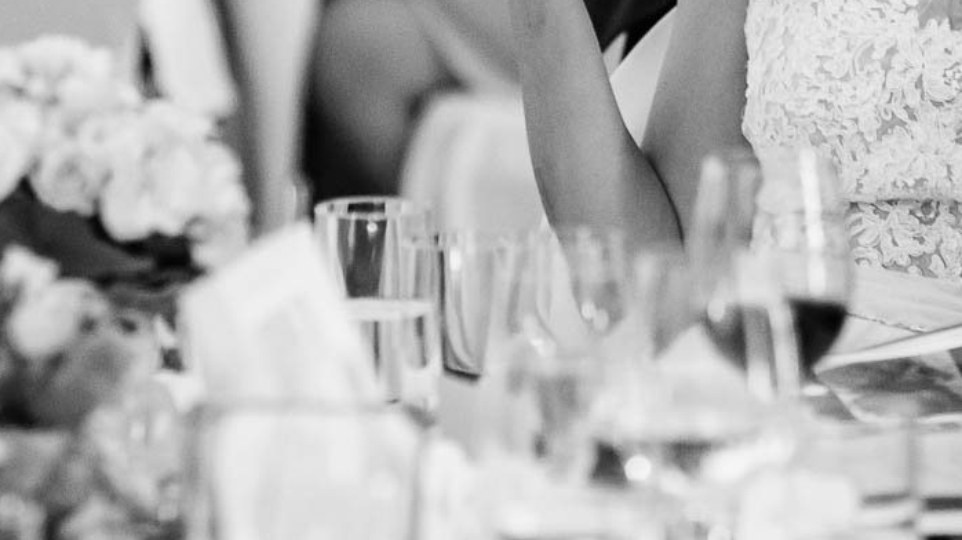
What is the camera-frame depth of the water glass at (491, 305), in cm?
370.4
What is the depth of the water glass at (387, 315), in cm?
381.2
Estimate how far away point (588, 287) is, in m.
3.335
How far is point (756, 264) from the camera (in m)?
3.354
